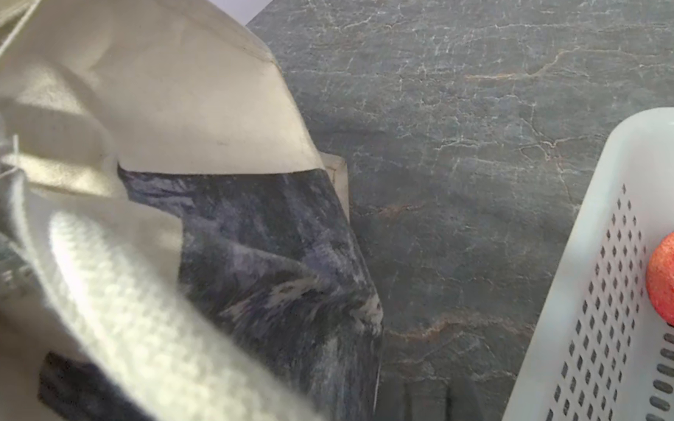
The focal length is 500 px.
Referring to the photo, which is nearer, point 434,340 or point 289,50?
point 434,340

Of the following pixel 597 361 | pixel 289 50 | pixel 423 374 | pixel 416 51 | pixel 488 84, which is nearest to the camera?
pixel 597 361

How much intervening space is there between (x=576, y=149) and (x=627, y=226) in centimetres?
14.6

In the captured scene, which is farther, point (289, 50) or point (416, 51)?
point (289, 50)

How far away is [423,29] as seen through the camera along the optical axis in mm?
588

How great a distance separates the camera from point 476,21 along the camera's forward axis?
0.56 metres

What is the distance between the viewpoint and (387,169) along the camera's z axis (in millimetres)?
477

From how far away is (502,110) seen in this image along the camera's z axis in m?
0.46

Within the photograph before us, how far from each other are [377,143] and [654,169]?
11.00 inches

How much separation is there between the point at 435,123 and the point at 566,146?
134 mm

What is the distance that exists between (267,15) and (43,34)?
24.63 inches

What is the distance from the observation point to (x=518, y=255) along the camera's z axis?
371 mm

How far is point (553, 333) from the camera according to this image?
0.23m

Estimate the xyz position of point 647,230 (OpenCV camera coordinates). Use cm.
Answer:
(19.6, 1.3, 29.0)

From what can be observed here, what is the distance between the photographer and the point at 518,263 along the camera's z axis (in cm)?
36.8

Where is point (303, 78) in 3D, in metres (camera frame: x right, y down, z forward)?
(-0.039, -0.158, 0.623)

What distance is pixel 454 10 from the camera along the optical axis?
587 mm

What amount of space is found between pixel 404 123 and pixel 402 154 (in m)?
0.04

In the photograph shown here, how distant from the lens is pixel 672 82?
1.303 feet

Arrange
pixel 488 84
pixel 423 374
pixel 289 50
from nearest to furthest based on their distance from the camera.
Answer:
pixel 423 374, pixel 488 84, pixel 289 50

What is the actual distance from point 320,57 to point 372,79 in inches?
4.05

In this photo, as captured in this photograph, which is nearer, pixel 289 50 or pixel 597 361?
pixel 597 361

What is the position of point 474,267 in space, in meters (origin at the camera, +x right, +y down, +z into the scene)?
(0.108, 0.040, 0.382)
